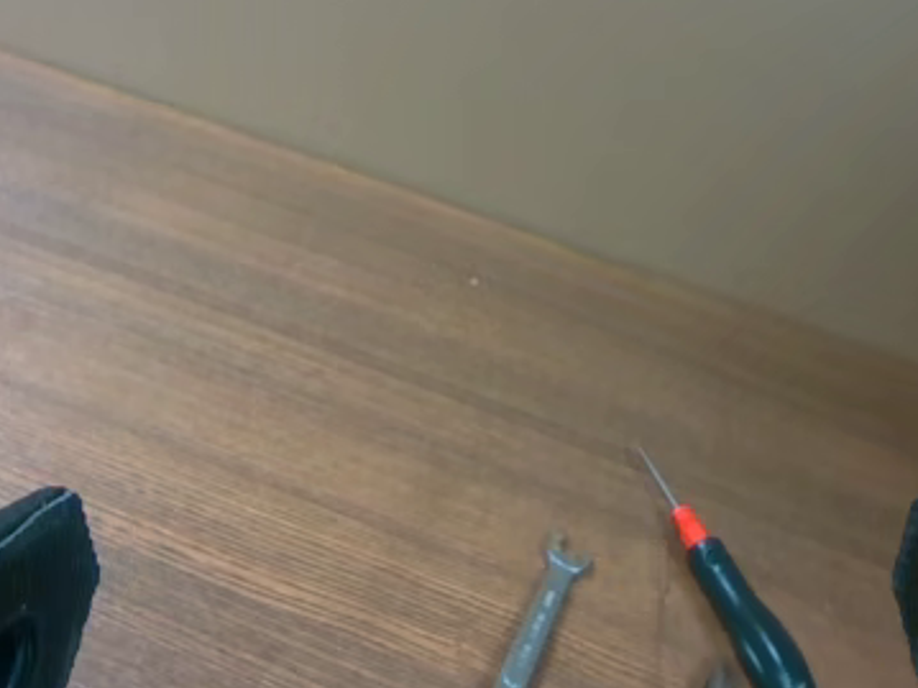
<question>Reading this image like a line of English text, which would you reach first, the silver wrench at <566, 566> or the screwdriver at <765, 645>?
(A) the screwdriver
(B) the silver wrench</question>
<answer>B</answer>
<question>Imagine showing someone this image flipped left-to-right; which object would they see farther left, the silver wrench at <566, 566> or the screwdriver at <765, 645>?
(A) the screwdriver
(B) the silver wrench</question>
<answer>A</answer>
